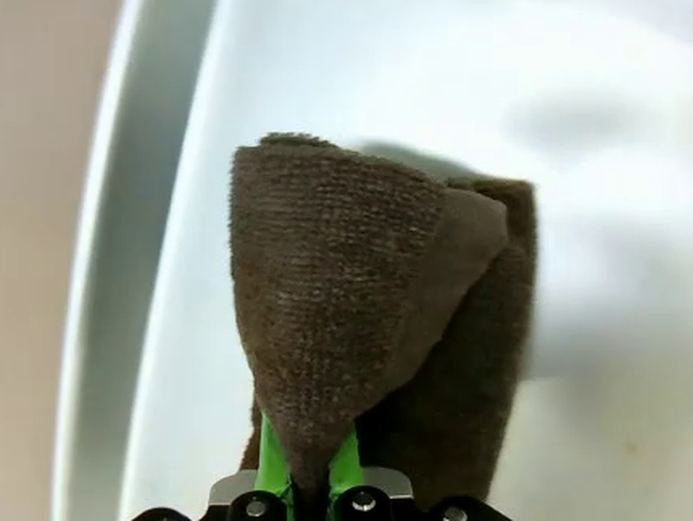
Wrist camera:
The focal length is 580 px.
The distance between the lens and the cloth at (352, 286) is 4.8 in.
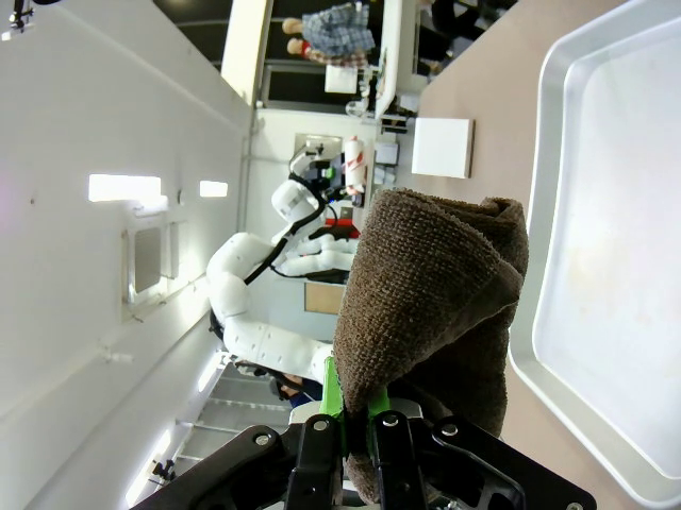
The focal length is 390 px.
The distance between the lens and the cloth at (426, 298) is 4.8 in.
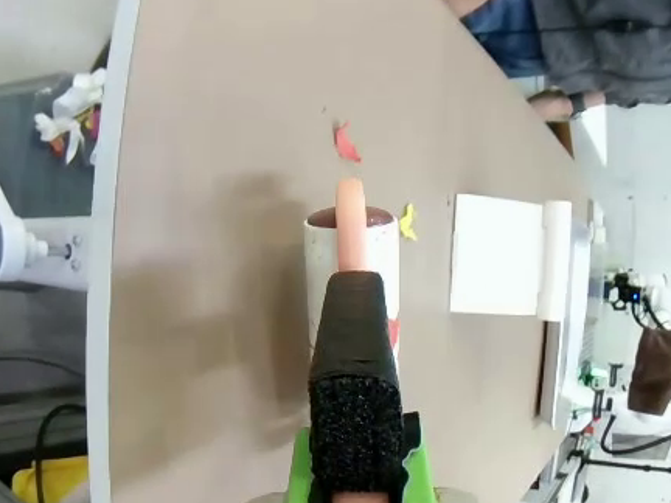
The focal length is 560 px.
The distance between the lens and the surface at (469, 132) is 19.9 in.
